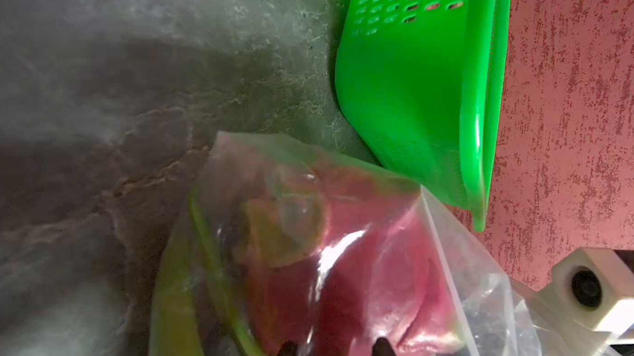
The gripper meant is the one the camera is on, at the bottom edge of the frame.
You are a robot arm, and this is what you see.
Question: gripper to the basket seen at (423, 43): go left or go right?
Answer: right

Question: Relative to the claw's center line in the wrist camera, how far up or down is the basket?
Answer: 76 millimetres up

Question: How far is the basket beyond where the jaws currently end, along the gripper axis?
Answer: approximately 105 millimetres

